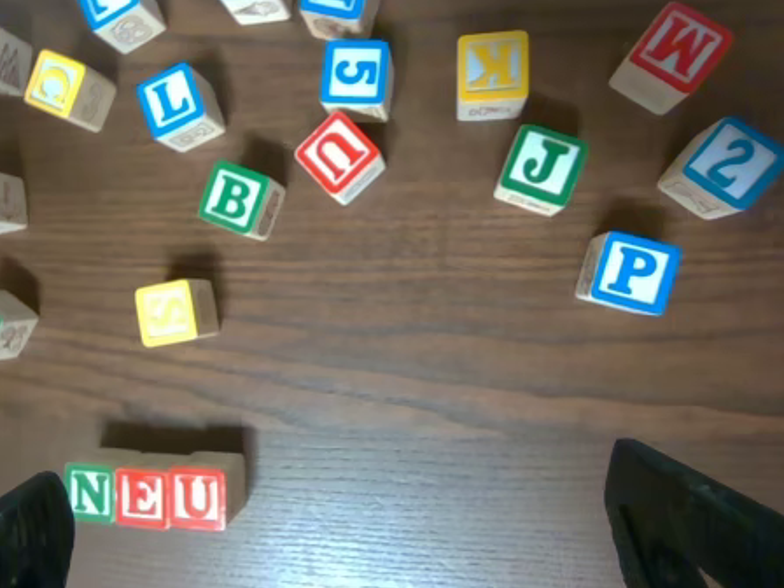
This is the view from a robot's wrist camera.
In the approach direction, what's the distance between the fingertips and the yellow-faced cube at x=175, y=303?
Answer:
18.5 cm.
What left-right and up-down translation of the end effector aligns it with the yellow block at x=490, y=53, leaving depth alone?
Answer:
Right 7.4 cm and up 6.6 cm.
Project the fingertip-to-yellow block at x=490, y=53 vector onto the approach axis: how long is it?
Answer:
20.2 cm.
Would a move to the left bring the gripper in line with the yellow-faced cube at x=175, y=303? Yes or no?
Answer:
Yes.
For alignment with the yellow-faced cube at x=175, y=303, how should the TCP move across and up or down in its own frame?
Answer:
Left 7.3 cm and down 4.9 cm.
